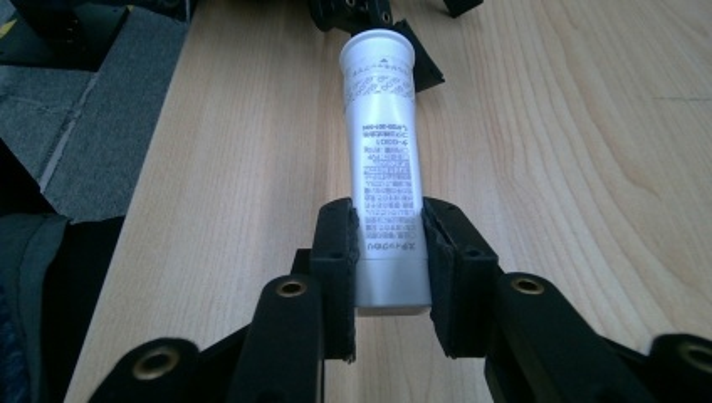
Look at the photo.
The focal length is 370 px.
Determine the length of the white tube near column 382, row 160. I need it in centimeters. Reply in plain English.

It's 7.2 cm long.

